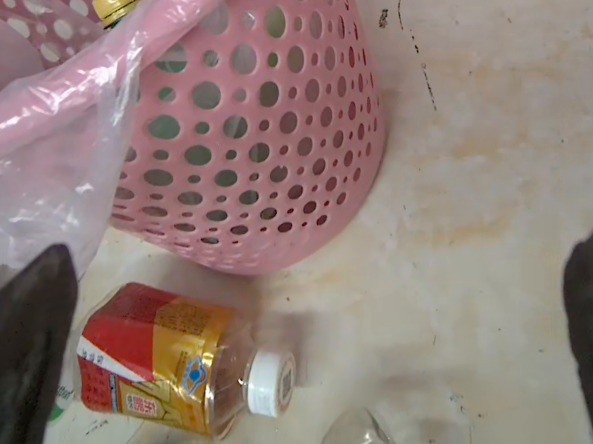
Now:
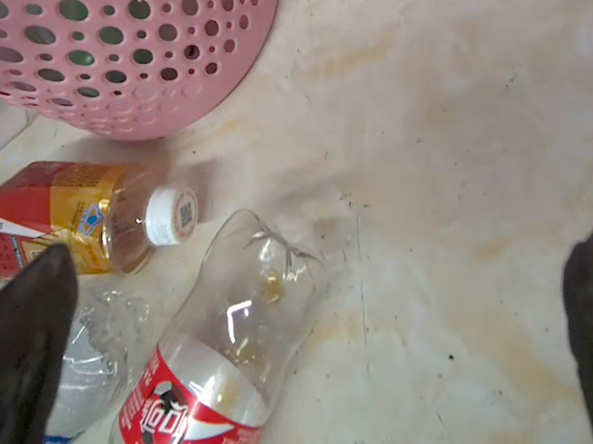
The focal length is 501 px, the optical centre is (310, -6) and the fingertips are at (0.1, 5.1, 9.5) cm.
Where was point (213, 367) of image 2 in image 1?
out of view
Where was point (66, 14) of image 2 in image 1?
[219, 182]
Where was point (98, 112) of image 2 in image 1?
[209, 254]
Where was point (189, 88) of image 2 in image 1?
[298, 238]
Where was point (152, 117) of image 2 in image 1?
[255, 261]
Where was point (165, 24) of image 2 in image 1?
[296, 185]
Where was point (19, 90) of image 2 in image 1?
[148, 233]
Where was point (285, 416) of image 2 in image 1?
out of view
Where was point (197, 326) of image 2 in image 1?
out of view
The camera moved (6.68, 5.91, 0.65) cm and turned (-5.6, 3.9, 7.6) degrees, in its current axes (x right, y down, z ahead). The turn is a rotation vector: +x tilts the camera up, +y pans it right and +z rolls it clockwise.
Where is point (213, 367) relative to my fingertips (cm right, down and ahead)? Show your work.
Same point in image 1: out of view, so can't triangulate
Estimated depth ≈ 23.3 cm
Right of the camera ≈ -4.5 cm
Down from the camera ≈ 16.2 cm
Offset = (right, down, depth) − fingertips = (-4.5, 16.2, 23.3) − (0.1, 5.1, 9.5) = (-4.6, 11.1, 13.8) cm
If I closed now, would that point be between the fingertips? no
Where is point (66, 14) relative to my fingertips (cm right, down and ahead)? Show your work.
Same point in image 1: (219, 182)
Lens distortion: small
Without the rotation = (219, 182) rotated by (5.6, -3.9, -7.6) degrees = (209, 142)
Parallax in x = 209 − 66 = 143 px
Pixels from centre = 209 − 310 = -101 px
Depth = (focal length × move right − pixels from centre × move ahead) / parallax = (501 × 6.68 − (-101) × 0.65) / 143 = (3346.68 − (-65.65)) / 143 = 3412.33 / 143 = 23.9 cm
Right of the camera = (x − centre x) × depth / focal length = (66 − 310) × 23.9 / 501 = -11.6 cm
Down from the camera = (y − centre y) × depth / focal length = (14 − (-6)) × 23.9 / 501 = 1.0 cm
Offset = (right, down, depth) − fingertips = (-11.6, 1.0, 23.9) − (0.1, 5.1, 9.5) = (-11.7, -4.1, 14.4) cm
If I closed now, would that point be between the fingertips? no
